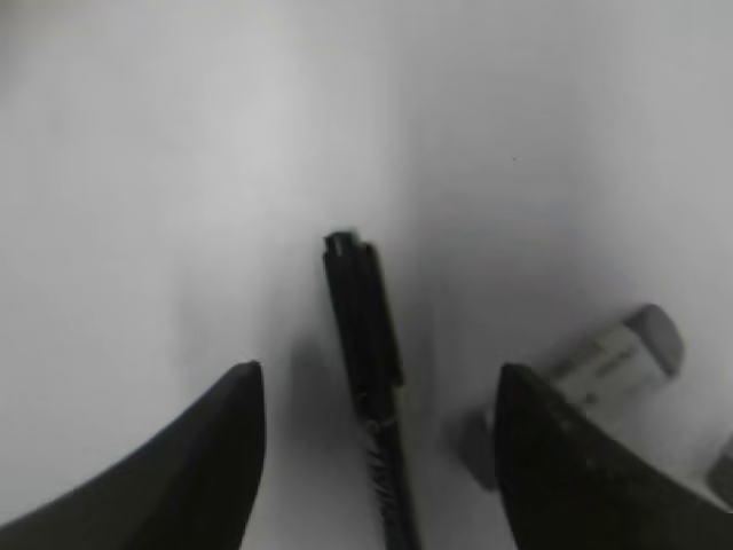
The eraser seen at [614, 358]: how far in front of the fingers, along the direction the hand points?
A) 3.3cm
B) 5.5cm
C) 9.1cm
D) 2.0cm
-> A
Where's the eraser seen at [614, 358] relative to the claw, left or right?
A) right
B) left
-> A
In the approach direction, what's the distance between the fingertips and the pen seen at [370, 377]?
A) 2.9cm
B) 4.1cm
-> A
